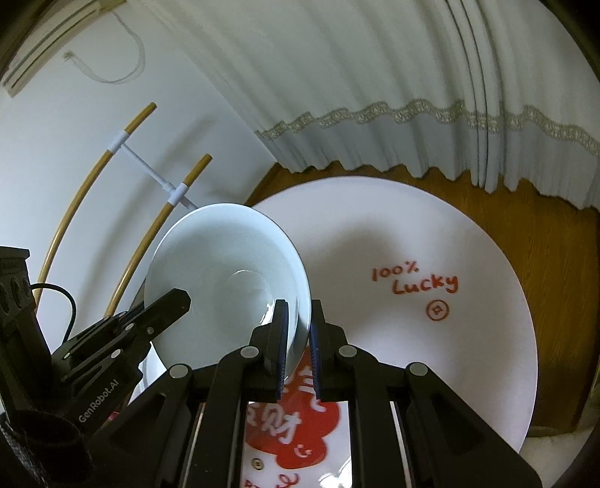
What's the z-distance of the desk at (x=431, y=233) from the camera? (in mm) 220 mm
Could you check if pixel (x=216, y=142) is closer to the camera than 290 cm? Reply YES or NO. YES
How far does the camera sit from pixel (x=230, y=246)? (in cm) 14.2 cm
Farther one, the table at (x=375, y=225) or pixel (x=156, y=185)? Pixel (x=156, y=185)
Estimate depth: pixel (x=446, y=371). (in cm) 14.6 cm
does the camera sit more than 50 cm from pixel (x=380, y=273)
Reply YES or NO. NO
